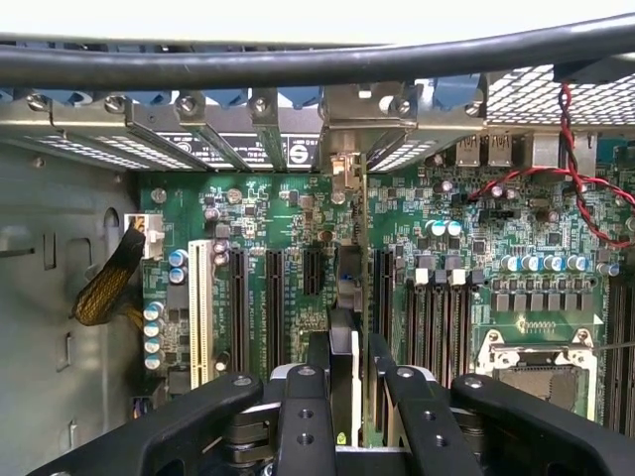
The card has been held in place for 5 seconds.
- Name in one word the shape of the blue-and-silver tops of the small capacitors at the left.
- Round
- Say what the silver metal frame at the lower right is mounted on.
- The silver metal frame is mounted on the green circuit board.
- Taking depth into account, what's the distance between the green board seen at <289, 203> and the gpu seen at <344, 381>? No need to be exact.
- Estimated: 12 centimeters.
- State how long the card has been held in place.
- The card has been held in place for 5 seconds.
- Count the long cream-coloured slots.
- There is one long cream-coloured slot.
